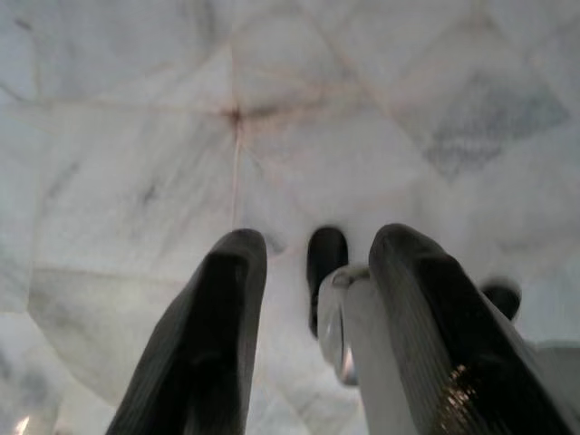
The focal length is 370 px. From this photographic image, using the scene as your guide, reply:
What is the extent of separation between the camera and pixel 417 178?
0.669 meters

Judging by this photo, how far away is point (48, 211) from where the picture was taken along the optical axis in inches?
27.87

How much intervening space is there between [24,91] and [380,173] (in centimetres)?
70.0

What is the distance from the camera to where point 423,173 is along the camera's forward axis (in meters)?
0.669

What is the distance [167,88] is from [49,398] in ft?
2.072

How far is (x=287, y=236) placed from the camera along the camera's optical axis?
2.241ft

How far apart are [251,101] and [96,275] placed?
0.441m

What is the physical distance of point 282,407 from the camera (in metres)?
0.684

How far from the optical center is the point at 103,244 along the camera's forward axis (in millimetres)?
706

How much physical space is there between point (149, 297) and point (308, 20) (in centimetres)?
60.0

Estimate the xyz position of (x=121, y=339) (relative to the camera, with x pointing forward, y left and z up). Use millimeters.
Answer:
(702, 318, -232)

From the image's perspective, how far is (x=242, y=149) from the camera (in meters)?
0.693

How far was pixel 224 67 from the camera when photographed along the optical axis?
700 millimetres

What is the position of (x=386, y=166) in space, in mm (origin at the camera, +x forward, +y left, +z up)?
(672, -174, 92)

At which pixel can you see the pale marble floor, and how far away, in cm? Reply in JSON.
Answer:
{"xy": [135, 136], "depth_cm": 71.0}
